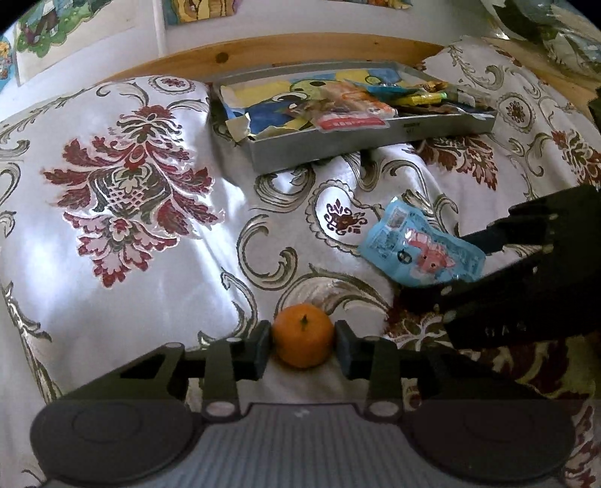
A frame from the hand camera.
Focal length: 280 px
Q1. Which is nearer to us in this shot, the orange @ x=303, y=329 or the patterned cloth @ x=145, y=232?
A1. orange

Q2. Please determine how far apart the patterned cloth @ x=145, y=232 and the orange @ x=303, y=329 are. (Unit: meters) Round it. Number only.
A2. 0.12

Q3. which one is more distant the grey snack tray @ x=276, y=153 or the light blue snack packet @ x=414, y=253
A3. grey snack tray

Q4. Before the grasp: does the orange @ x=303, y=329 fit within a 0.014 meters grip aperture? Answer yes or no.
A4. No.

